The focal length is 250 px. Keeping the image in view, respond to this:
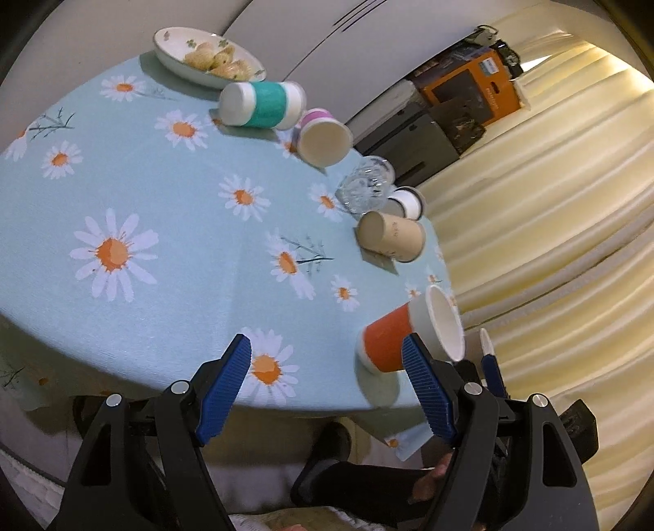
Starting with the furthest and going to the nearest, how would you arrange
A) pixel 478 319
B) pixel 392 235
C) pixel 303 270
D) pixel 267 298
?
pixel 478 319, pixel 392 235, pixel 303 270, pixel 267 298

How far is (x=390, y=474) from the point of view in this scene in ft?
1.186

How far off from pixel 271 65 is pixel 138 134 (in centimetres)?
145.3

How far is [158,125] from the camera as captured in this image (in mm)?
175

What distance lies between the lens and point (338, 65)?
1112 millimetres

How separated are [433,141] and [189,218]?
1.260 metres

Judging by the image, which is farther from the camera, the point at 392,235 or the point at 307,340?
the point at 392,235

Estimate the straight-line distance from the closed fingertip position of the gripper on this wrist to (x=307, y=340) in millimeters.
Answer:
83

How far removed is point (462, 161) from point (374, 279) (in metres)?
1.207

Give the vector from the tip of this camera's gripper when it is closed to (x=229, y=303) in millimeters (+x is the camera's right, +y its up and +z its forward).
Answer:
(-71, 13, 42)

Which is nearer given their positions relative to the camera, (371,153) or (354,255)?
(354,255)

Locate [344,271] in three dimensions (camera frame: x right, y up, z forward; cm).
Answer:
(1.9, 0.3, 29.2)

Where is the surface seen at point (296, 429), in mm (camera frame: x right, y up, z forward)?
(-86, -425, 595)

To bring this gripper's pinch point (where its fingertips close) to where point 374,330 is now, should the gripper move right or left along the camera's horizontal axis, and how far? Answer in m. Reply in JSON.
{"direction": "right", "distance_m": 0.045}

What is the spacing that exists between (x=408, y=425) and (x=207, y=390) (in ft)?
1.872

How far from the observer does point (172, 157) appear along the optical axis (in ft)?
0.586

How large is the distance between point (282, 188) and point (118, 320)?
220 mm

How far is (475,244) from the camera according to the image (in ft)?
3.482

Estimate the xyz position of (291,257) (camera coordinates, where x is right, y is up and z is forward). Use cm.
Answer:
(-3.5, 1.5, 23.9)

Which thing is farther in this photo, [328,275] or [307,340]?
[328,275]

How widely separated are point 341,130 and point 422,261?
1.052 ft

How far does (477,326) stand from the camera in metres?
0.936

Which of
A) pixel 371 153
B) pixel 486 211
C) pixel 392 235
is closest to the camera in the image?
pixel 392 235

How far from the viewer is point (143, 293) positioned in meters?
0.127

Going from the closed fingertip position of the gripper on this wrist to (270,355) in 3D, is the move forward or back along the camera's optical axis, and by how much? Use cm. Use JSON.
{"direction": "forward", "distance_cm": 4.8}

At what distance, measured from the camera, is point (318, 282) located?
0.251 m

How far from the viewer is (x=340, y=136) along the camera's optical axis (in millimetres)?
314
